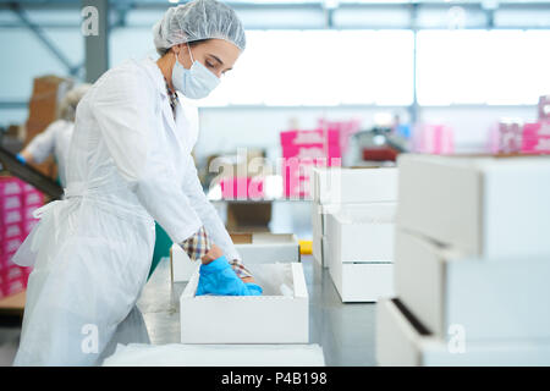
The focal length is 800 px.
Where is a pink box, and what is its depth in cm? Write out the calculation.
Location: (309, 137)
Opposite edges: (281, 138), (339, 136)
Size in pixels = sqrt((339 - 281)**2 + (138 - 136)**2) = 58 px
Physical size ~ 28.3 cm
Depth = focal length * physical size / size in pixels = 800 * 28.3 / 58 = 390.3 cm
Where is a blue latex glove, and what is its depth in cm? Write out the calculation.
Location: (224, 280)
Opposite edges: (199, 273), (262, 291)
Size in pixels = sqrt((262 - 199)**2 + (291 - 273)**2) = 66 px
Physical size ~ 17.6 cm
Depth = focal length * physical size / size in pixels = 800 * 17.6 / 66 = 213.3 cm
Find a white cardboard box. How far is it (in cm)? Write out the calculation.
Location: (262, 309)
Opposite edges: (181, 320), (308, 303)
Size in pixels = sqrt((308 - 181)**2 + (320 - 303)**2) = 128 px
Physical size ~ 32.9 cm
Depth = focal length * physical size / size in pixels = 800 * 32.9 / 128 = 205.6 cm
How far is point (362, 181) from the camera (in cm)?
276.6
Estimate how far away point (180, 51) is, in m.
2.45
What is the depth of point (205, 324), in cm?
206.2
